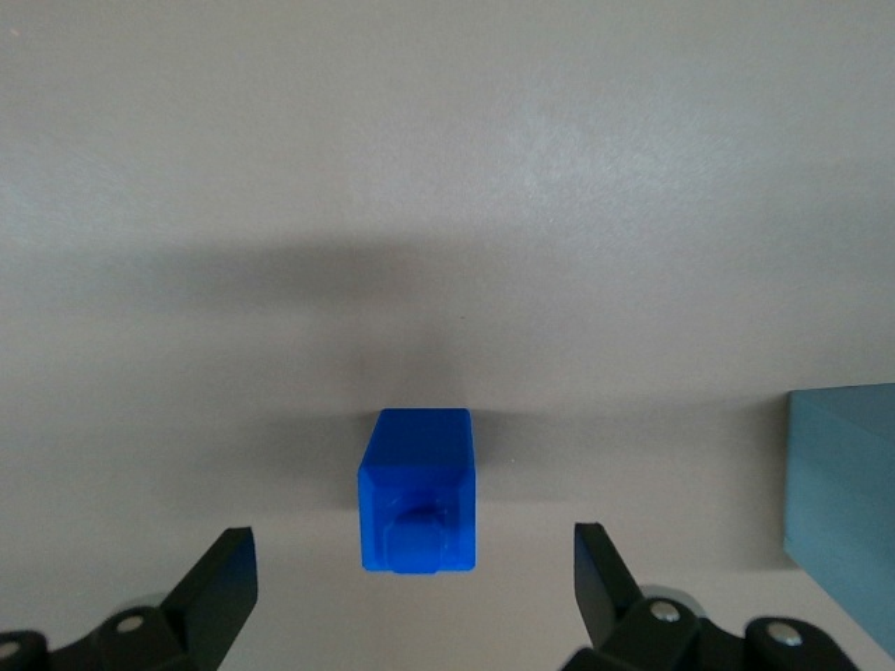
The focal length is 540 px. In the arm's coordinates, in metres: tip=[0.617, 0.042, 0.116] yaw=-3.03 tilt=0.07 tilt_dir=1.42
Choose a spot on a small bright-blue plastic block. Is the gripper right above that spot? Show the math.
Small bright-blue plastic block: at (417, 467)
Where the gripper would land: (440, 395)
Error right in the image ~ -0.005 m
Error up in the image ~ -0.008 m
Image right, in the arm's axes = (cos(yaw), sin(yaw)) = (cos(-3.03), sin(-3.03)) = (-0.994, -0.111)
Image up, in the arm's axes = (-sin(yaw), cos(yaw)) = (0.111, -0.994)
Move = error right * image right + error up * image up = -0.005 * (-0.994, -0.111) + (-0.008) * (0.111, -0.994) = (0.004, 0.009) m
Goal = tip + move = (0.617, 0.042) + (0.004, 0.009) = (0.621, 0.051) m
Distance to move = sqrt(0.004**2 + 0.009**2) = 0.010 m
Lined up (within 0.02 m)? 0.010 < 0.02, so yes
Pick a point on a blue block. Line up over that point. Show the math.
Blue block: at (841, 469)
Where the gripper would land: (440, 395)
Error right in the image ~ 0.176 m
Error up in the image ~ -0.024 m
Image right, in the arm's axes = (cos(yaw), sin(yaw)) = (cos(-3.03), sin(-3.03)) = (-0.994, -0.111)
Image up, in the arm's axes = (-sin(yaw), cos(yaw)) = (0.111, -0.994)
Move = error right * image right + error up * image up = 0.176 * (-0.994, -0.111) + (-0.024) * (0.111, -0.994) = (-0.178, 0.004) m
Goal = tip + move = (0.617, 0.042) + (-0.178, 0.004) = (0.439, 0.046) m
Distance to move = sqrt((-0.178)**2 + 0.004**2) = 0.178 m
Lined up before moving (within 0.02 m)? 0.178 >= 0.02, so no
